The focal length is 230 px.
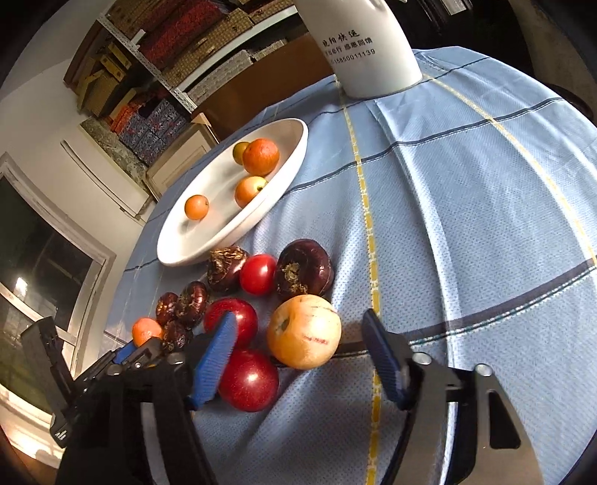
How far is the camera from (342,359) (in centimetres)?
12.0

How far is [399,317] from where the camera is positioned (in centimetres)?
11.5

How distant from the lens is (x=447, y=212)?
12.9 centimetres

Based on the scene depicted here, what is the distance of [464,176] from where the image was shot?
0.133 m

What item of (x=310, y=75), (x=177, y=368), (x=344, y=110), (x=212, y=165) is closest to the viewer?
(x=177, y=368)

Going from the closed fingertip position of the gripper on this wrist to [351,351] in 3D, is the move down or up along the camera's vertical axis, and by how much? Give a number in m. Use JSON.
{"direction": "down", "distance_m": 0.018}

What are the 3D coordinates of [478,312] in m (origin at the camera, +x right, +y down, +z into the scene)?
(0.092, 0.030, 0.090)

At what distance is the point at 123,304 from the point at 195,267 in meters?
0.281

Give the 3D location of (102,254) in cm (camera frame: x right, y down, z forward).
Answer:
(-118.4, -0.2, 99.7)

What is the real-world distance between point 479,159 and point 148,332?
34.5 cm

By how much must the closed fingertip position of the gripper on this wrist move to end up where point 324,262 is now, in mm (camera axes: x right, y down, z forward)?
(13, -31, 13)

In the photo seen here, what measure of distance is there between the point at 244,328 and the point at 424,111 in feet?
0.928

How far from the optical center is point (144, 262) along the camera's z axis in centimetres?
41.0

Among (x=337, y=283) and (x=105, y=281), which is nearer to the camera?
(x=337, y=283)

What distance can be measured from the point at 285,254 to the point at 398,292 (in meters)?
0.078

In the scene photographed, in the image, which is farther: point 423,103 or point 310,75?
point 310,75

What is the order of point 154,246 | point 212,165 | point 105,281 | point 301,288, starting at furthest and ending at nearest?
point 105,281 > point 154,246 > point 212,165 > point 301,288

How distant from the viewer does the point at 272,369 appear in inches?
4.77

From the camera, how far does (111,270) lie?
3.369ft

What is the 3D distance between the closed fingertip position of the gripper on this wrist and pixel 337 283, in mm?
34

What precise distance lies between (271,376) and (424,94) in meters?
0.350

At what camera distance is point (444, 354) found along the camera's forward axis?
0.090m

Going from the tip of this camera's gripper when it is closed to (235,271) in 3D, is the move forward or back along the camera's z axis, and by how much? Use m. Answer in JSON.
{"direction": "forward", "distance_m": 0.057}

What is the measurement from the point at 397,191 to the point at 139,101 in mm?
1758

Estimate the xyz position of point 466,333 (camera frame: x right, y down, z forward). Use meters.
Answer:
(0.084, 0.040, 0.089)

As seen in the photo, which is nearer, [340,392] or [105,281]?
[340,392]

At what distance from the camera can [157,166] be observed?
118.7cm
